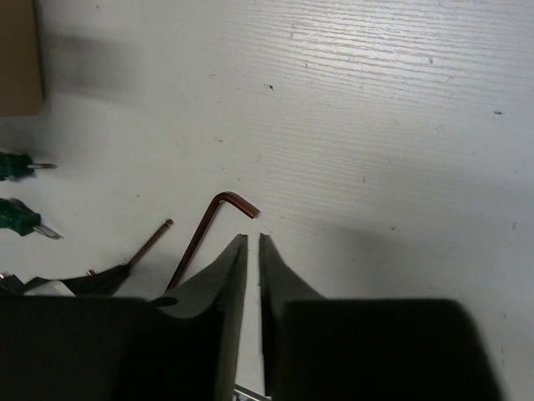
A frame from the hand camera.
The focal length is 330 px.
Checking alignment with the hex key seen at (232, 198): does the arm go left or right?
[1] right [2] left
[2]
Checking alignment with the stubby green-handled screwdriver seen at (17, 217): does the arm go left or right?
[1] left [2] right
[1]
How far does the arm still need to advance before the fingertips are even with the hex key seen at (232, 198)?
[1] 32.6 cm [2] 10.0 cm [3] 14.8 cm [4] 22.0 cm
[2]
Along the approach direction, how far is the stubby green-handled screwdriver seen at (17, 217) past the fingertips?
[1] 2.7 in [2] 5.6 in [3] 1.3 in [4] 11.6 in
[2]
